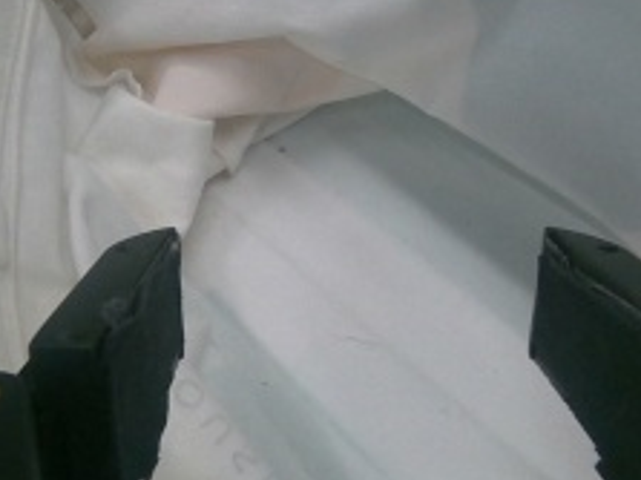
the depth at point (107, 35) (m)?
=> Around 0.248 m.
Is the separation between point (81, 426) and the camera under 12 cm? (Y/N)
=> Y.
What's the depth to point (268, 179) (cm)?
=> Point (268, 179) sits about 26.9 cm away.
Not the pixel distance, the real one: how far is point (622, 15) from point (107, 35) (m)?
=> Somewhere around 0.186 m.
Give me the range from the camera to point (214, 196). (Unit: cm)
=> Somewhere near 26.6 cm.
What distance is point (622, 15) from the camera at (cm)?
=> Point (622, 15) sits about 18.5 cm away.
